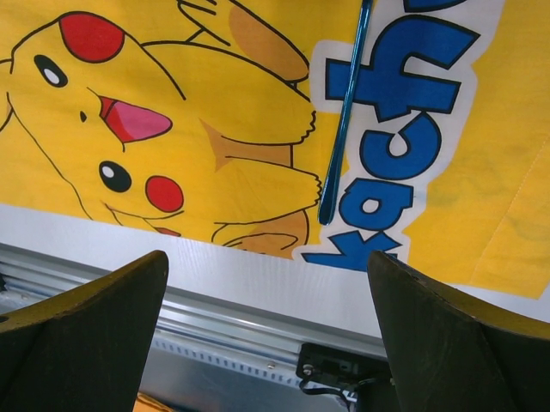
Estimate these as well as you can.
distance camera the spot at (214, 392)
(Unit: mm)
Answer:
503 mm, roughly.
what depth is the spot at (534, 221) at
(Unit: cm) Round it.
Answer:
Close to 20 cm.
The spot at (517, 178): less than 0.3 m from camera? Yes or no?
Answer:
Yes.
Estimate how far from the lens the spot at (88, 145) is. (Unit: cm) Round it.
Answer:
25 cm from the camera.
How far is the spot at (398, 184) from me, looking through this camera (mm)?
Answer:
207 mm.
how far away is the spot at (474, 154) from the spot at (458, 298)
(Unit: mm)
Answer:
Straight line: 121 mm.
